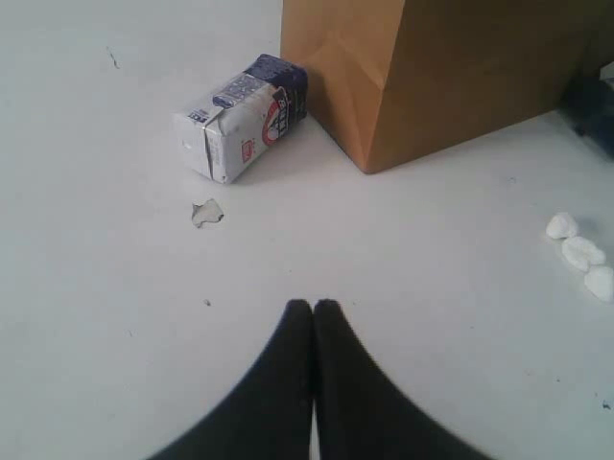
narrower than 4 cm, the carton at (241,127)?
no
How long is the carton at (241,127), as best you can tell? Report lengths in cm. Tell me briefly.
10.8 cm or so.
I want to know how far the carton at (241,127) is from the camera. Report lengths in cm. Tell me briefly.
It's about 30.7 cm away.
